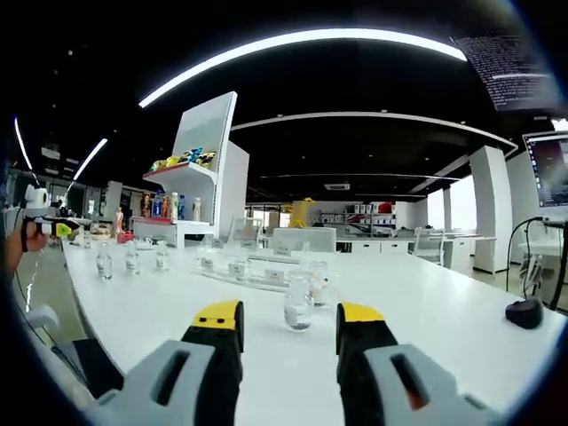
The spot at pixel x=208, y=205 farther than the bottle at x=297, y=302 by? Tell me briefly. That's about 1.04 m.
Along the viewing direction, how far away is the spot at pixel x=292, y=116? Tell me briefly. That's 2.80 m.
Estimate, in the real 3D scene, the distance from the spot at pixel x=280, y=261 to the bottle at x=297, y=302. Tell me briefly. roughly 0.23 m
depth of the spot at pixel x=280, y=261
Tell me briefly. It's 0.48 m away.
i need the depth for the spot at pixel x=424, y=244
Tell me briefly. 2.02 m or so.
